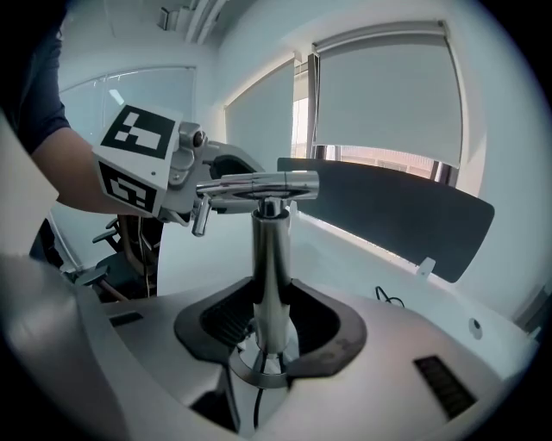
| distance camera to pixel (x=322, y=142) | 0.65m. |
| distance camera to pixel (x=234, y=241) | 0.42m. |
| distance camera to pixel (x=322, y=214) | 0.51m. |
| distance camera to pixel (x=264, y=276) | 0.08m. |
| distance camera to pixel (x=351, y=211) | 0.41m. |
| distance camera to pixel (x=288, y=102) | 0.67m. |
